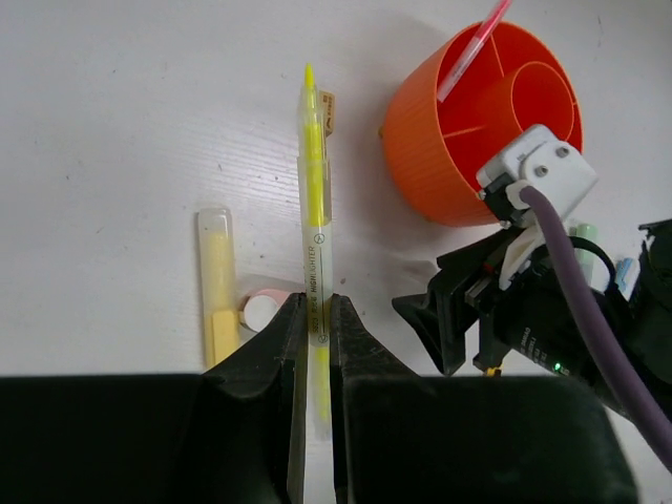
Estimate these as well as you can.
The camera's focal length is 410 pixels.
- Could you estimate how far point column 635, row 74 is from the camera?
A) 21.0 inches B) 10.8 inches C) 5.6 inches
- A
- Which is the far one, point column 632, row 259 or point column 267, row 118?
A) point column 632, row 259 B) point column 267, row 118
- A
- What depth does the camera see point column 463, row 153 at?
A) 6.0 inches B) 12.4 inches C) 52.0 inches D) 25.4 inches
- B
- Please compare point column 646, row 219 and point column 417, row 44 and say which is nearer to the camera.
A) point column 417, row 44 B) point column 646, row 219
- A
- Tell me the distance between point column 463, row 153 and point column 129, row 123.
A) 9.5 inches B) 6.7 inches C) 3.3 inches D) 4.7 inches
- A
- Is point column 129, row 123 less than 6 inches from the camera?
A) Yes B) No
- B
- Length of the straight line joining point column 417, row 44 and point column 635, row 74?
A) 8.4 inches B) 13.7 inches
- B
